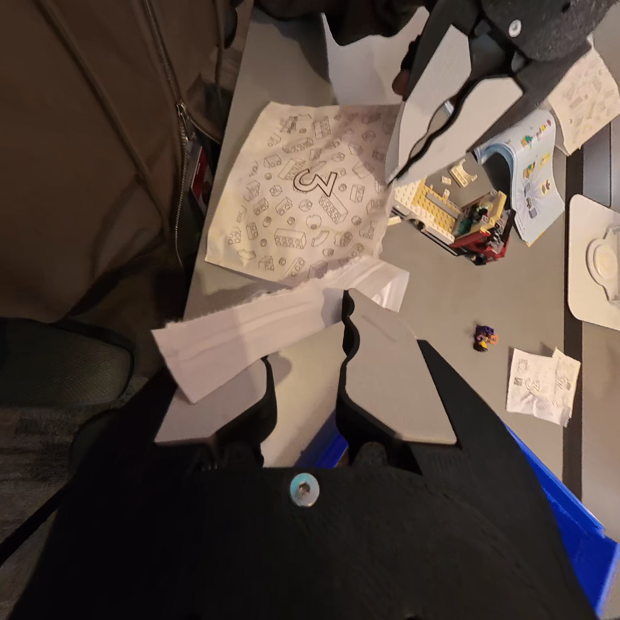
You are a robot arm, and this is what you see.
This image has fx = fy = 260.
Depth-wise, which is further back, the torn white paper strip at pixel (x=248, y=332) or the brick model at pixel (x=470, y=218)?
the brick model

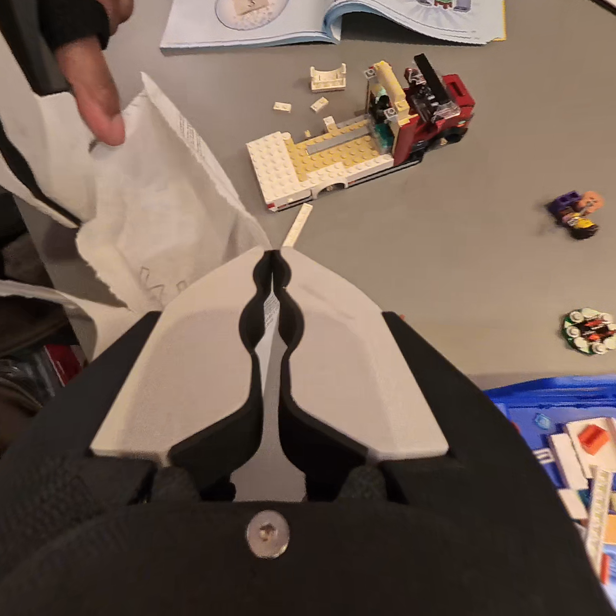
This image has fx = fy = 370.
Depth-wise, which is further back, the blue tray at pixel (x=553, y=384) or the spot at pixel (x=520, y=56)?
the spot at pixel (x=520, y=56)

